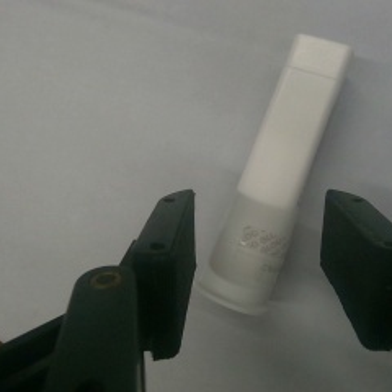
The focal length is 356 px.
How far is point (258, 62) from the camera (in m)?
0.136
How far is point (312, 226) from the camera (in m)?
0.126
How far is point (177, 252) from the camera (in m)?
0.075
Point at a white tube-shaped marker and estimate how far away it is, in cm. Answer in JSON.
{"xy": [276, 203], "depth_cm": 10.8}
